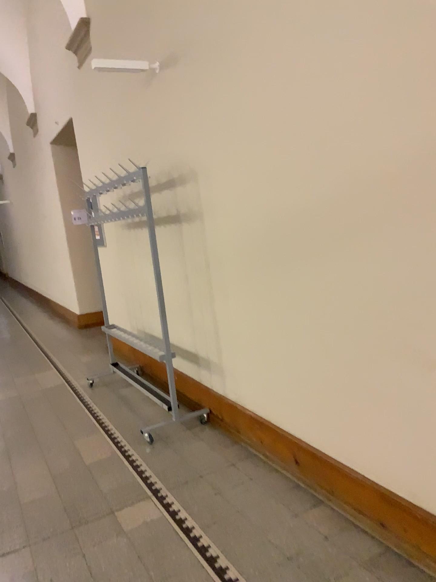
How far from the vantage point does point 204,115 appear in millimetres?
2760

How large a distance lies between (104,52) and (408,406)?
142 inches

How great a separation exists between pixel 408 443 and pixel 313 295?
2.33ft

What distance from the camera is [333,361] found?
83.7 inches

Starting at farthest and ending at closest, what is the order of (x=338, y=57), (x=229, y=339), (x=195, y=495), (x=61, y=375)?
(x=61, y=375)
(x=229, y=339)
(x=195, y=495)
(x=338, y=57)

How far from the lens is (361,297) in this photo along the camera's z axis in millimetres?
1902

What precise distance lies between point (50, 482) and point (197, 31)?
266 centimetres

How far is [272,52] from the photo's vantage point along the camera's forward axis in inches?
83.3

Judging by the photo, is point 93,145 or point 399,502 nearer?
point 399,502

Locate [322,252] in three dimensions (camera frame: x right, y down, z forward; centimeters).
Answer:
(45, -14, 206)

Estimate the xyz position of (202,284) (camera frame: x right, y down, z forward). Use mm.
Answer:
(-99, -3, 3209)

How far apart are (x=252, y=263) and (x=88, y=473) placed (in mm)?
1538

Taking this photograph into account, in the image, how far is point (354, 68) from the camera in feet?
5.67

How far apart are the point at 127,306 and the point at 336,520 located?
122 inches

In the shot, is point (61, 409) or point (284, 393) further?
point (61, 409)

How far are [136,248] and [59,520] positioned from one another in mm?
2468

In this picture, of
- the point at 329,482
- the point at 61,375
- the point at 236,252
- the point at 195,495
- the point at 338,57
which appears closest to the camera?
the point at 338,57

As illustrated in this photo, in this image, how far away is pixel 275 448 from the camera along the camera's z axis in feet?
8.65

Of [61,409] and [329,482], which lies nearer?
[329,482]

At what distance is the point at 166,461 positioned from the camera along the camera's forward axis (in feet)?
9.28

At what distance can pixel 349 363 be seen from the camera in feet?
6.66

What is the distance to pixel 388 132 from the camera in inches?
64.6

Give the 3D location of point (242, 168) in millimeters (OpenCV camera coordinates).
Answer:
(134, -600, 2498)
